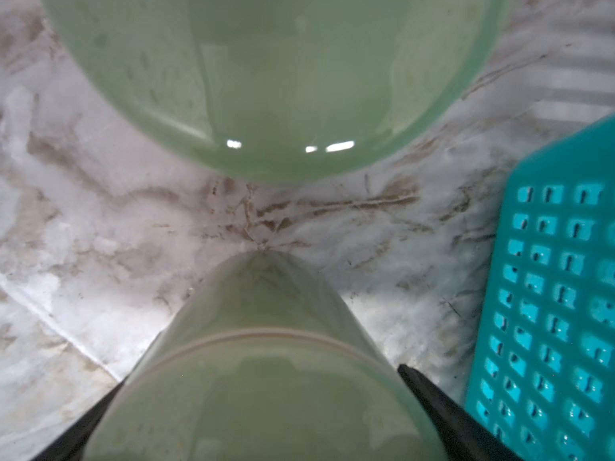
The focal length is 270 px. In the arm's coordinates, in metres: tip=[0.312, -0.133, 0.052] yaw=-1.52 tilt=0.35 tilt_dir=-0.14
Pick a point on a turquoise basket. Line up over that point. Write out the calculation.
Turquoise basket: pixel (564, 388)
Spot straight below the gripper: (269, 326)
Offset right in the picture: about 0.095 m
Offset up in the picture: about 0.002 m
Picture right, in the arm's axes = (cos(yaw), sin(yaw)) = (cos(-1.52), sin(-1.52)) = (0.051, -0.999)
Picture up, in the arm's axes = (-sin(yaw), cos(yaw)) = (0.999, 0.051)
Move = offset right * picture right + offset up * picture up = 0.095 * (0.051, -0.999) + 0.002 * (0.999, 0.051) = (0.007, -0.095) m
Goal = tip + move = (0.312, -0.133) + (0.007, -0.095) = (0.319, -0.228) m
Length of the move = sqrt(0.007^2 + (-0.095)^2) = 0.095 m
Lined up before the move (within 0.02 m)? 0.095 >= 0.02, so no
